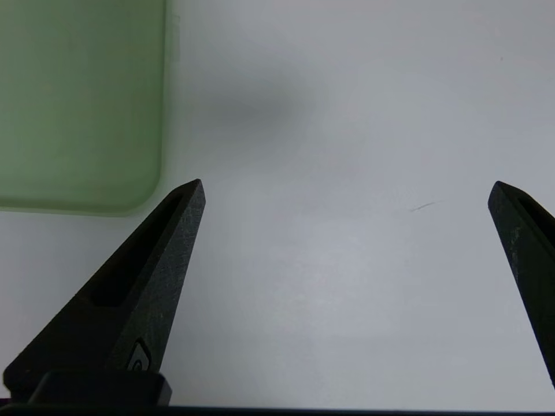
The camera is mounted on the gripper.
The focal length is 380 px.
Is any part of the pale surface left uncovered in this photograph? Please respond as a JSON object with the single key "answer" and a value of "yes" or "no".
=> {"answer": "yes"}
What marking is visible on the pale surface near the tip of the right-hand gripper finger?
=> A thin, dark scratch-like line
What's the distance to the spot at (362, 45) from the camera position?
=> Around 27.5 cm.
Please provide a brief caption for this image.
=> Open black gripper beside a green tray
